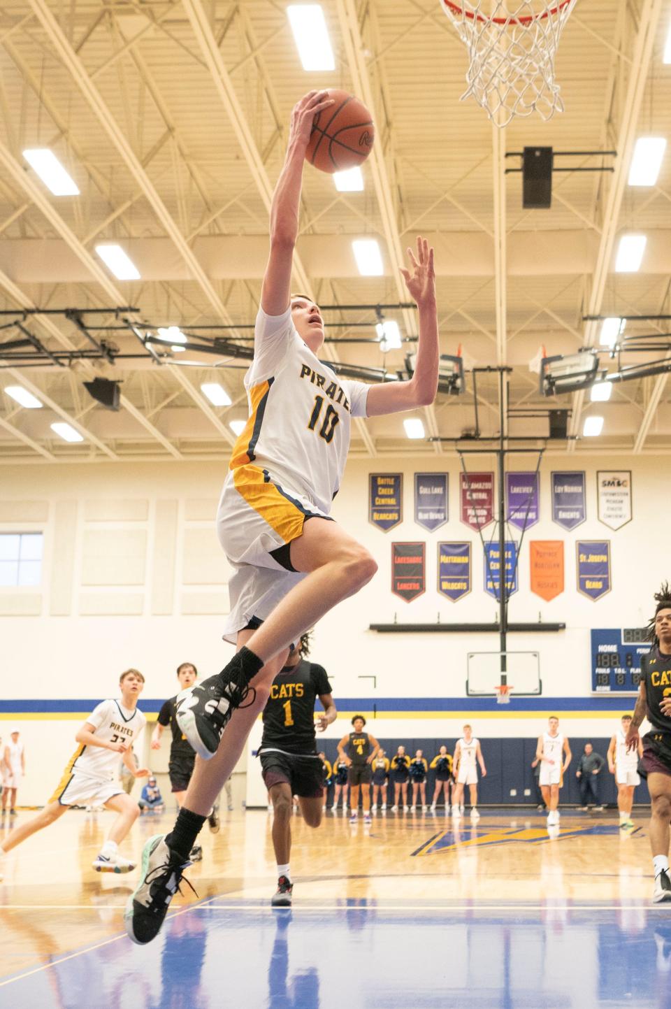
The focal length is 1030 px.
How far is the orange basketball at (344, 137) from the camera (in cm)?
416.4
